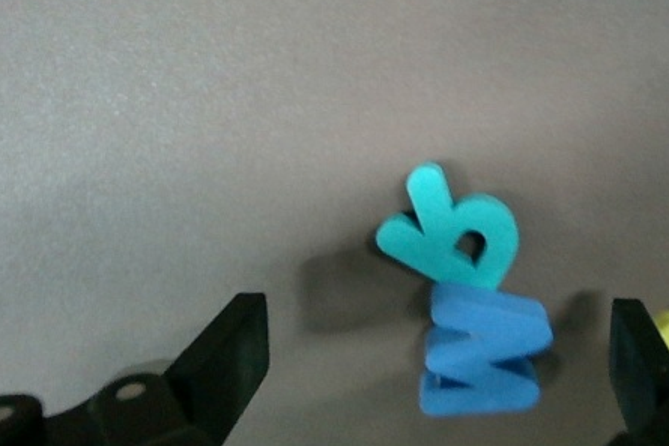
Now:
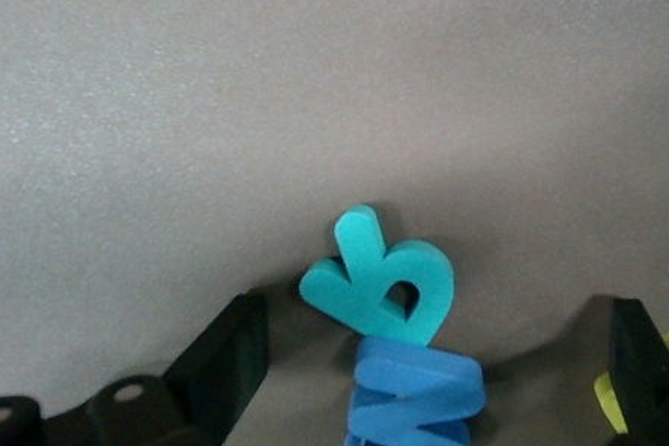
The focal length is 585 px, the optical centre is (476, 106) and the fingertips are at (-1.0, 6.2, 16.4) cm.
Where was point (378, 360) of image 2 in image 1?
[451, 304]
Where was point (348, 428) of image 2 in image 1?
[425, 366]
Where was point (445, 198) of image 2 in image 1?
[505, 154]
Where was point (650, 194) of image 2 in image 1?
out of view
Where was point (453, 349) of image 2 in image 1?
[519, 291]
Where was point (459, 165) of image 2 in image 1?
[517, 123]
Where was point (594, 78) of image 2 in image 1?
[642, 37]
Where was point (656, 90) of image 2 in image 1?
out of view
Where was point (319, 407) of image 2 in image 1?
[397, 348]
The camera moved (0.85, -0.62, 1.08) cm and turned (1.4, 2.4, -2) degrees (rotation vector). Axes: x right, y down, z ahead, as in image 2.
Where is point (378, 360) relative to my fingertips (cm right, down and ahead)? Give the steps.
Same point in image 1: (451, 304)
Lens distortion: small
With the camera's turn undone = (451, 304) rotated by (-1.4, -2.4, 2) degrees = (419, 319)
Shift in x = 419 - 378 = 41 px
Pixels from centre = 419 - 476 = -57 px
Depth = (focal length * move right - pixels from centre * move ahead) / shift = (585 * 0.85 - (-57) * 1.08) / 41 = (497.25 - (-61.56)) / 41 = 558.81 / 41 = 13.6 cm
Right of the camera = (x - centre x) * depth / focal length = (378 - 476) * 13.6 / 585 = -2.3 cm
Down from the camera = (y - centre y) * depth / focal length = (360 - 106) * 13.6 / 585 = 5.9 cm
From the fingertips = (right, down, depth) - fingertips = (-2.3, 5.9, 13.6) - (-1.0, 6.2, 16.4) = (-1.3, -0.3, -2.8) cm
Between the fingers? maybe
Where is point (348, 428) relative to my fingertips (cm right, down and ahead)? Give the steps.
Same point in image 1: (425, 366)
Lens distortion: small
With the camera's turn undone = (425, 366) rotated by (-1.4, -2.4, 2) degrees = (390, 382)
Shift in y = 382 - 428 = -46 px
Pixels from centre = 382 - 106 = 276 px
Depth = (focal length * move down - pixels from centre * move ahead) / shift = (585 * (-0.62) - 276 * 1.08) / (-46) = (-362.7 - 298.08) / (-46) = -660.78 / (-46) = 14.4 cm
Right of the camera = (x - centre x) * depth / focal length = (348 - 476) * 14.4 / 585 = -3.2 cm
Down from the camera = (y - centre y) * depth / focal length = (428 - 106) * 14.4 / 585 = 7.9 cm
From the fingertips = (right, down, depth) - fingertips = (-3.2, 7.9, 14.4) - (-1.0, 6.2, 16.4) = (-2.2, 1.7, -2.0) cm
Between the fingers? maybe
